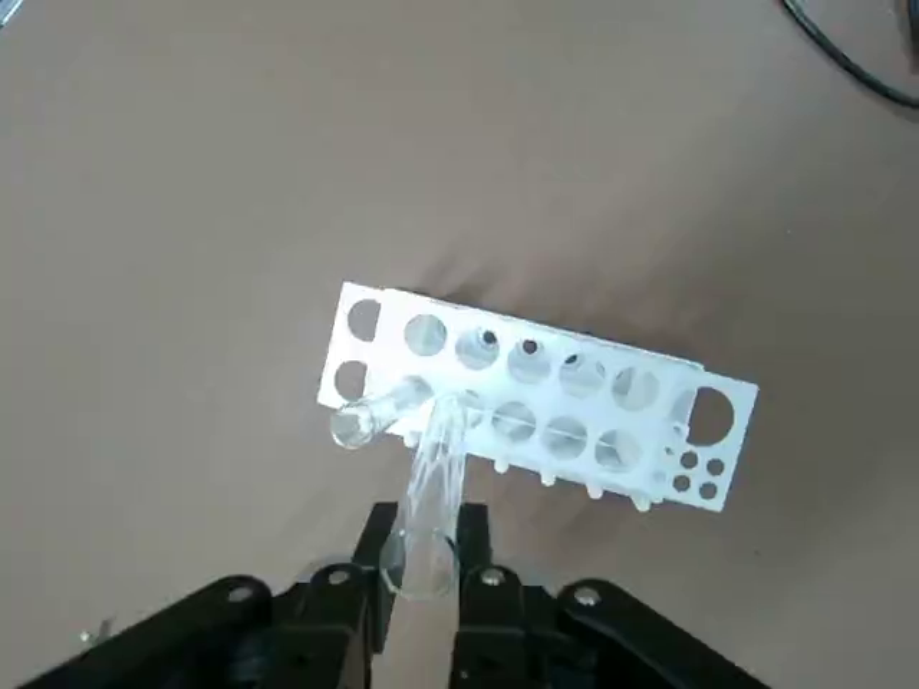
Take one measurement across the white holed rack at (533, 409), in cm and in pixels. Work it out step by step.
Real size ≈ 22.2 cm
Edge pixels: (326, 359), (740, 450)
Size in the image = √((740 − 326)² + (450 − 359)²) = 424 px
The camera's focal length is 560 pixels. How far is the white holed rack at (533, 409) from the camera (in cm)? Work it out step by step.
Distance from the camera = focal length × real size / size in the image = 560 × 22.2 / 424 = 29.3 cm
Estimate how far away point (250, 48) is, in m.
0.392
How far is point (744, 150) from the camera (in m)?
0.362
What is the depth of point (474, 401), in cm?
29.6
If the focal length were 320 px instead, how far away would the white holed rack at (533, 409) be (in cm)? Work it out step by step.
Distance from the camera = focal length × real size / size in the image = 320 × 22.2 / 424 = 16.8 cm
